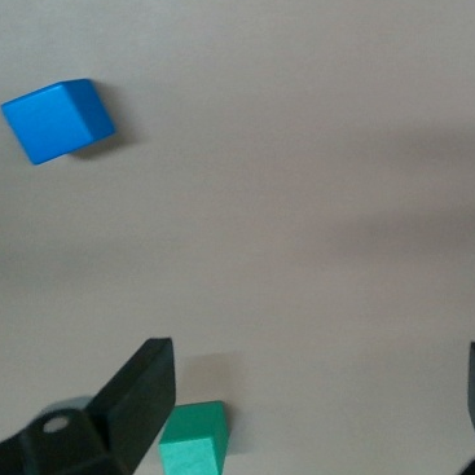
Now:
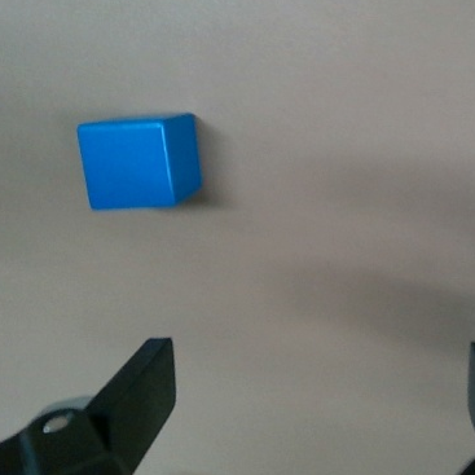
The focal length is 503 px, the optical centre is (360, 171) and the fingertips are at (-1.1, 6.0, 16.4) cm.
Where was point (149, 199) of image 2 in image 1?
[75, 145]
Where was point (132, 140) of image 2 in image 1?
[45, 104]
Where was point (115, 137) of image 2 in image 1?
[32, 105]
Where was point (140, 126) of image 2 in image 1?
[47, 91]
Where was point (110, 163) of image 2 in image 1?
[35, 126]
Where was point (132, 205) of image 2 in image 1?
[64, 153]
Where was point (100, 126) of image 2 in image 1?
[17, 101]
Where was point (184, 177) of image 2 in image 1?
[98, 126]
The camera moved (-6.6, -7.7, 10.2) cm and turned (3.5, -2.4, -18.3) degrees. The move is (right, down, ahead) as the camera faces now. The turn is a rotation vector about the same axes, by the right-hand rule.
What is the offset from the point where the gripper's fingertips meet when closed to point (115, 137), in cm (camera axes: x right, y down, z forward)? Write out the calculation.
In image 1: (32, 105)
Lens distortion: small
With the camera's turn undone = (32, 105) rotated by (-3.5, 2.4, 18.3) degrees = (95, 44)
Shift in y = 44 - 137 = -93 px
Pixels from centre = 44 - 171 = -127 px
Depth = (focal length · move down - pixels from centre · move ahead) / shift = (503 · (-7.7) - (-127) · 10.2) / (-93) = (-3873.1 - (-1295.4)) / (-93) = -2577.7 / (-93) = 27.7 cm
Right of the camera = (x - centre x) · depth / focal length = (115 - 360) · 27.7 / 503 = -13.5 cm
Down from the camera = (y - centre y) · depth / focal length = (137 - 171) · 27.7 / 503 = -1.9 cm
From the fingertips = (right, down, depth) - fingertips = (-13.5, -1.9, 27.7) - (-1.1, 6.0, 16.4) = (-12.4, -7.9, 11.3) cm
Would the fingertips close on that exact spot? no
